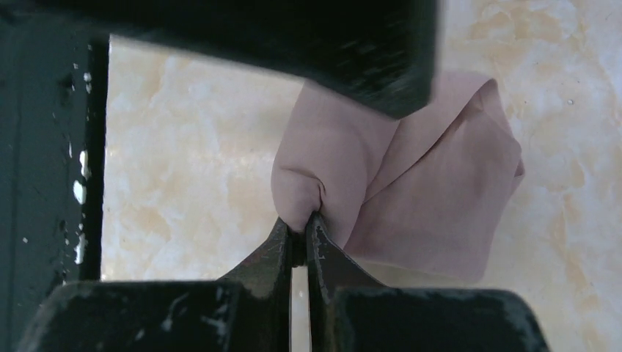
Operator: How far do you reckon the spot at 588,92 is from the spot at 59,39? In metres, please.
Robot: approximately 0.28 metres
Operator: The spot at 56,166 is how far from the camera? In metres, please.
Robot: approximately 0.18 metres
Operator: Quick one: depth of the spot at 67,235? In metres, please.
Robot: approximately 0.18 metres
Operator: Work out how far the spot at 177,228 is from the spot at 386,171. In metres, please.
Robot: approximately 0.12 metres
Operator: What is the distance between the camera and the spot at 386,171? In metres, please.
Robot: approximately 0.16 metres
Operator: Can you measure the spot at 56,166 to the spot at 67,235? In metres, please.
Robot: approximately 0.04 metres
